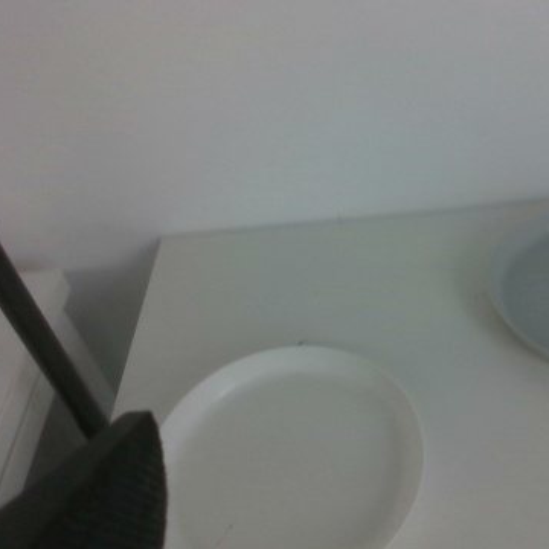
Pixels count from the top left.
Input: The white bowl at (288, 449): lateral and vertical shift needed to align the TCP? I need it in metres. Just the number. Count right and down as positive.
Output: -0.05, 0.22
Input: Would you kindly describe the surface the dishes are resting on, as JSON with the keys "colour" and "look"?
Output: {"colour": "white", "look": "flat and plain"}
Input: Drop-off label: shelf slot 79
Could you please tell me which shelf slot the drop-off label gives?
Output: The drop-off label gives shelf slot 79.
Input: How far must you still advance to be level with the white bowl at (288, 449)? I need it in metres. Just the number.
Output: 0.31
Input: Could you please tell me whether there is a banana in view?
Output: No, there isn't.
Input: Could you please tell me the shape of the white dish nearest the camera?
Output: Round
